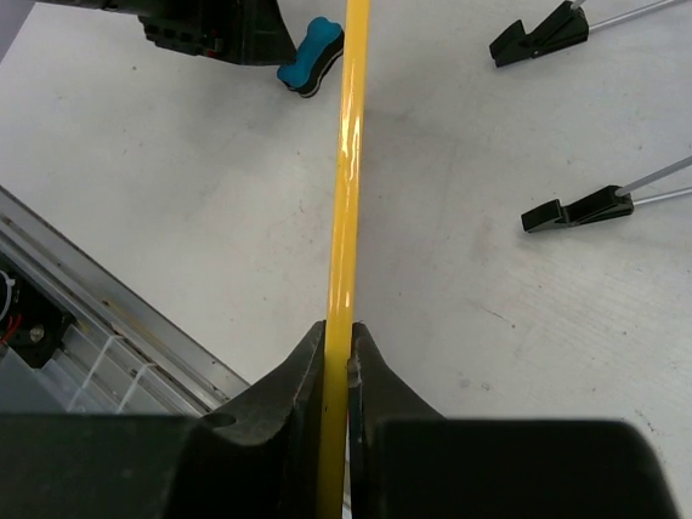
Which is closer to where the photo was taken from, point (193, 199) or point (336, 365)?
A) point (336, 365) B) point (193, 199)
A
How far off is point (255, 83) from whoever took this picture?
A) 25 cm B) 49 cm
B
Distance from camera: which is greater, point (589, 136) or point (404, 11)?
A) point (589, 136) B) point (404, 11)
B
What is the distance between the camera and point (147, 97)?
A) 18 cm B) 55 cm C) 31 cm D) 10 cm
B
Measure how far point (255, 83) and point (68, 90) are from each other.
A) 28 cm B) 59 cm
A
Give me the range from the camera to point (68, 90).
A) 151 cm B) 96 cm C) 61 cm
C
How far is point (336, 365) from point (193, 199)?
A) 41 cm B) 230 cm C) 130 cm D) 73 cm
A
